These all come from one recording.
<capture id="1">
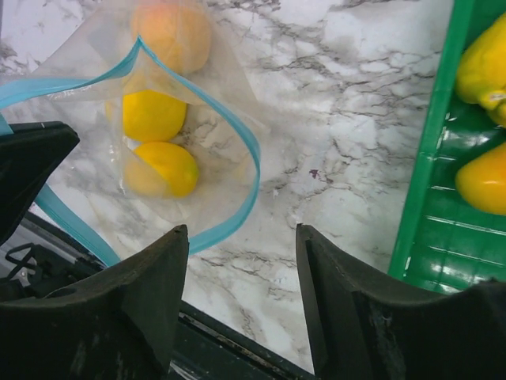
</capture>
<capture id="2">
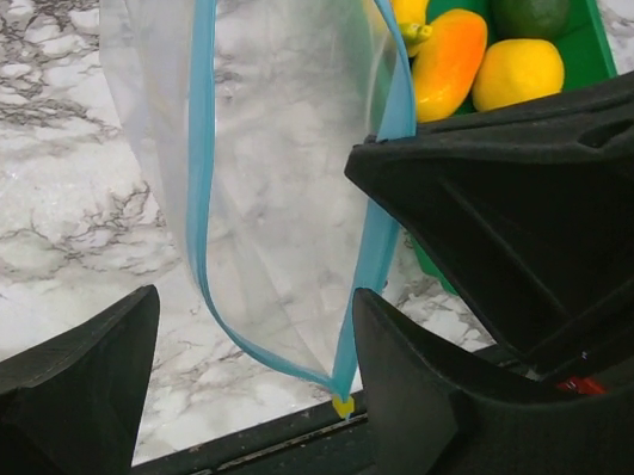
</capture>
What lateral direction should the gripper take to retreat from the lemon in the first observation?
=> right
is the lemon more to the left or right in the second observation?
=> right
